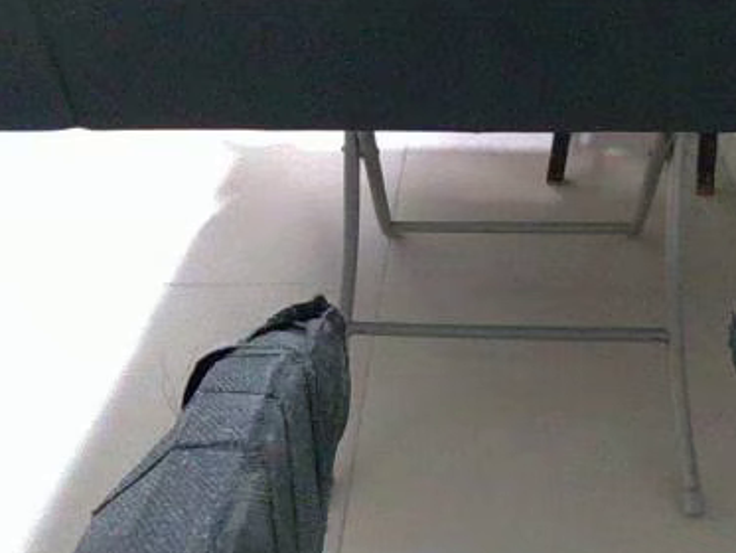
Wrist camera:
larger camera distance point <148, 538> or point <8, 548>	Point <8, 548>.
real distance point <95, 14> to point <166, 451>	17.5 inches.
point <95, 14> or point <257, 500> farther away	Point <95, 14>.
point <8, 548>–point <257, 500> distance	43.1 inches.
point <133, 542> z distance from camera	2.6 inches.
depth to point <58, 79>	19.5 inches.
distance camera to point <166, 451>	3.0 inches.
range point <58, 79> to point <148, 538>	18.8 inches.
